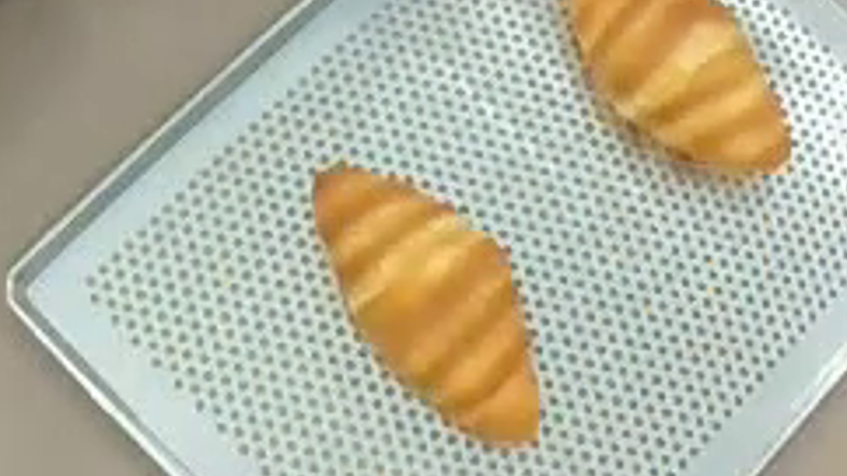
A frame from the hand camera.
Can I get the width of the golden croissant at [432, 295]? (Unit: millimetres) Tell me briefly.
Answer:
In reality, the golden croissant at [432, 295] is 67 millimetres wide.
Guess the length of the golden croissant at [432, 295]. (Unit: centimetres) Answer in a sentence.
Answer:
The actual length of the golden croissant at [432, 295] is close to 12.2 centimetres.
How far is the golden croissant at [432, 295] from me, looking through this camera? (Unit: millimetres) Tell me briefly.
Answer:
The depth of the golden croissant at [432, 295] is 529 millimetres.
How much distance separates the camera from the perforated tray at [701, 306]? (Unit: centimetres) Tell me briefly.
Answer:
The depth of the perforated tray at [701, 306] is 58.6 centimetres.
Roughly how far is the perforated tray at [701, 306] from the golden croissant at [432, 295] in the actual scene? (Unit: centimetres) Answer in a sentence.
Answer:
The distance separating the perforated tray at [701, 306] and the golden croissant at [432, 295] is roughly 13.9 centimetres.
